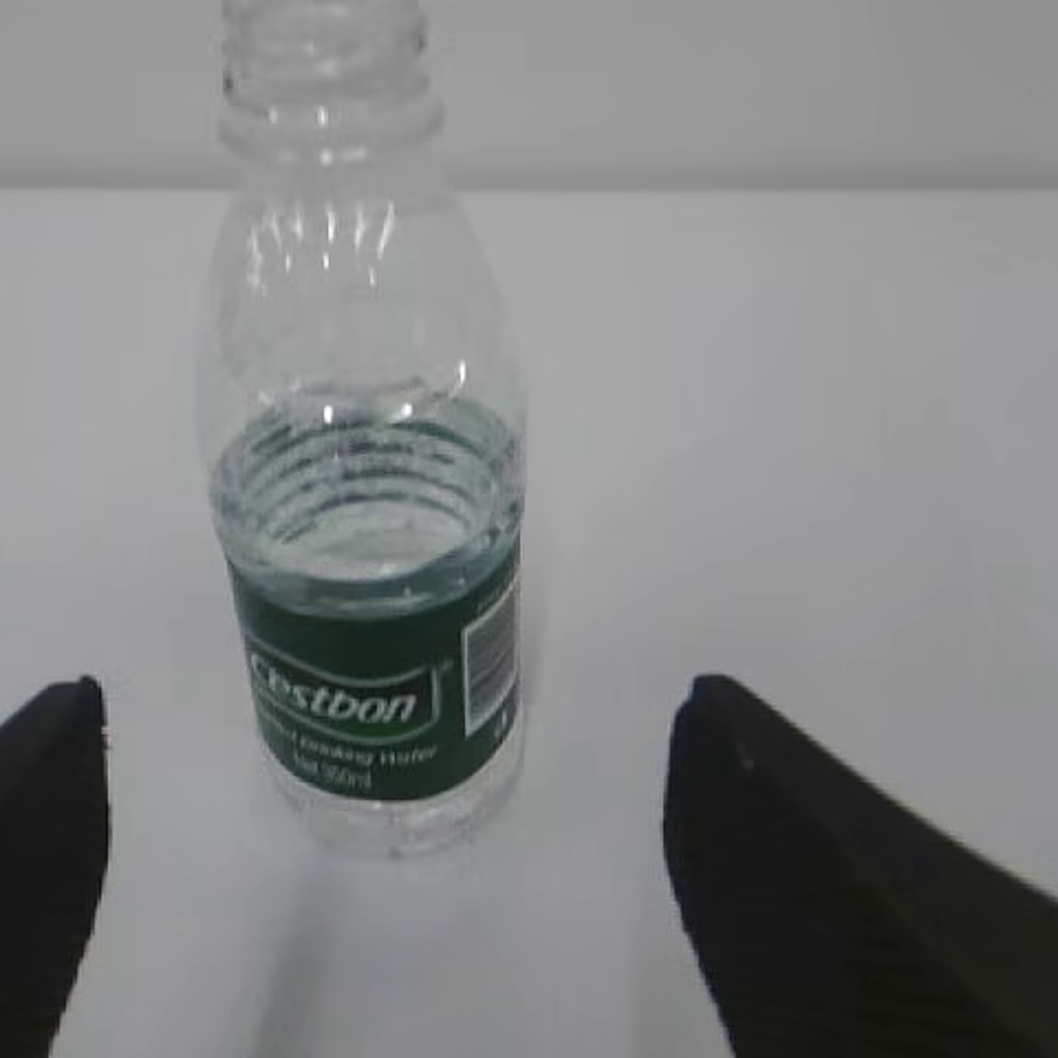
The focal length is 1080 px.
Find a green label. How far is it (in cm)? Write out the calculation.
Position in the image: (375, 710)
Edge pixels: (252, 691), (513, 670)
Apparent size = √((513 − 252)² + (691 − 670)²) = 262 px
Real size ≈ 5.2 cm
Depth = focal length × real size ÷ apparent size = 1080 × 5.2 ÷ 262 = 21.4 cm
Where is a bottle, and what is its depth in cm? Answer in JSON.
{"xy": [362, 406], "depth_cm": 17.9}
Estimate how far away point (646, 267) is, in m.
0.446
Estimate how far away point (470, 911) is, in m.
0.222
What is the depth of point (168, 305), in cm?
44.5
